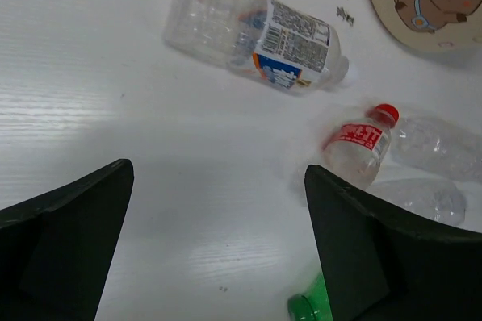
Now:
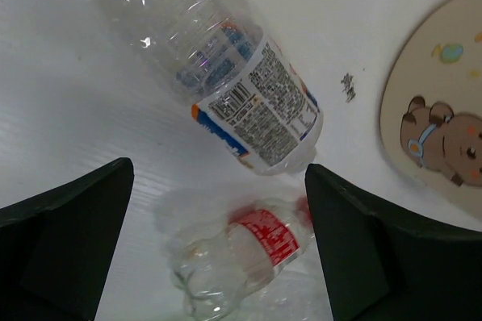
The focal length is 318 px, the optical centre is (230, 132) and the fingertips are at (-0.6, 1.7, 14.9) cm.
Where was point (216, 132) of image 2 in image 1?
[274, 67]
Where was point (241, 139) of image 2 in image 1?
[291, 62]
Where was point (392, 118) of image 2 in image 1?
[390, 16]
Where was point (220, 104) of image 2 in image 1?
[267, 44]
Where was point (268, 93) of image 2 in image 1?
[289, 25]
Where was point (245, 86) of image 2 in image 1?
[274, 26]
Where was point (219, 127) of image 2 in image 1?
[274, 61]
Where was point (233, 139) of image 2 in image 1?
[287, 65]
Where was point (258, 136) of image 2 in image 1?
[300, 54]
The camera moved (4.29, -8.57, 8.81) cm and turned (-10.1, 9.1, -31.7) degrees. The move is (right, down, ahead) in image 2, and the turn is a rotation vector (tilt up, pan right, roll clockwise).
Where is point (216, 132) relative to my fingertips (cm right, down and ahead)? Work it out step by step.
In image 1: (274, 67)
Lens distortion: small
With the camera's turn undone = (274, 67) rotated by (10.1, -9.1, 31.7) degrees = (270, 31)
Shift in y = 31 − 132 = -101 px
Pixels from centre = 31 − 132 = -101 px
Depth = (focal length × move down − pixels from centre × move ahead) / shift = (318 × (-8.57) − (-101) × 8.81) / (-101) = (-2725.26 − (-889.81)) / (-101) = -1835.45 / (-101) = 18.2 cm
Right of the camera = (x − centre x) × depth / focal length = (216 − 230) × 18.2 / 318 = -0.8 cm
Down from the camera = (y − centre y) × depth / focal length = (132 − 132) × 18.2 / 318 = 0.0 cm
Offset = (right, down, depth) − fingertips = (-0.8, 0.0, 18.2) − (-0.6, 1.7, 14.9) = (-0.2, -1.7, 3.3) cm
Between the fingers? no
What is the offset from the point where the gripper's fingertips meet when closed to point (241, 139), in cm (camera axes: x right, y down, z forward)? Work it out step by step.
In image 1: (291, 62)
Lens distortion: small
With the camera's turn undone = (291, 62) rotated by (10.1, -9.1, 31.7) degrees = (287, 36)
Shift in y = 36 − 139 = -103 px
Pixels from centre = 36 − 132 = -96 px
Depth = (focal length × move down − pixels from centre × move ahead) / shift = (318 × (-8.57) − (-96) × 8.81) / (-103) = (-2725.26 − (-845.76)) / (-103) = -1879.5 / (-103) = 18.2 cm
Right of the camera = (x − centre x) × depth / focal length = (241 − 230) × 18.2 / 318 = 0.6 cm
Down from the camera = (y − centre y) × depth / focal length = (139 − 132) × 18.2 / 318 = 0.4 cm
Offset = (right, down, depth) − fingertips = (0.6, 0.4, 18.2) − (-0.6, 1.7, 14.9) = (1.2, -1.3, 3.3) cm
Between the fingers? no
